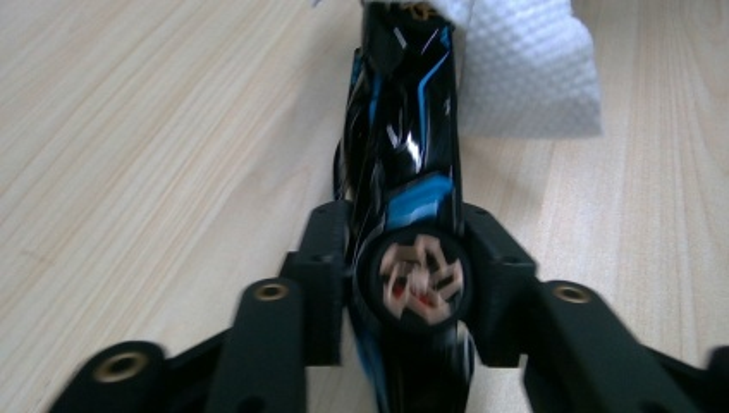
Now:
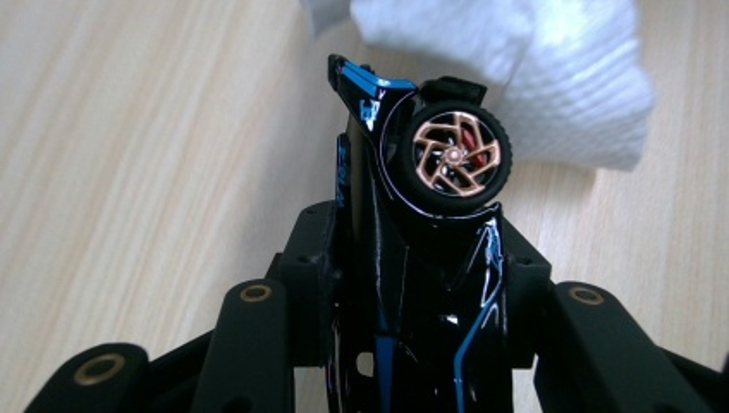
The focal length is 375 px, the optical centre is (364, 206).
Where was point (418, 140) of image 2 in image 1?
moved
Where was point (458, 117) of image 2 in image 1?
moved
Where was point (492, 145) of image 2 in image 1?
moved
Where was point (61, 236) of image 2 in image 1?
[130, 134]
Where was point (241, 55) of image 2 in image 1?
[302, 32]
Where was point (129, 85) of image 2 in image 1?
[212, 43]
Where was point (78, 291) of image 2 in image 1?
[134, 173]
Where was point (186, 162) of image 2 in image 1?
[246, 93]
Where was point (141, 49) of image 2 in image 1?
[227, 23]
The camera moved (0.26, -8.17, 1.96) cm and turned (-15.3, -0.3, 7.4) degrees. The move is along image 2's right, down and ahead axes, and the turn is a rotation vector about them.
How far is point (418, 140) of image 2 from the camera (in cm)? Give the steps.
Same point in image 1: it moved, so can't triangulate
Depth ≈ 6.1 cm
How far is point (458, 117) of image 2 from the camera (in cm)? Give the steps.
Same point in image 1: it moved, so can't triangulate
Depth ≈ 6.0 cm
